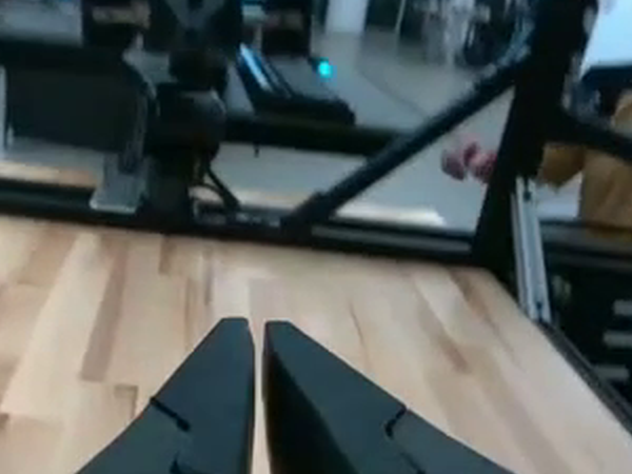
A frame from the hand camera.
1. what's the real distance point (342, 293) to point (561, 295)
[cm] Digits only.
29.8
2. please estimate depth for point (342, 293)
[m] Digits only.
0.670
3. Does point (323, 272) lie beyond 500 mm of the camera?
Yes.
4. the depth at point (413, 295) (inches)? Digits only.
27.4
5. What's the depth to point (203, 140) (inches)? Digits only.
27.2
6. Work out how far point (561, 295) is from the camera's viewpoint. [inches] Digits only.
32.7
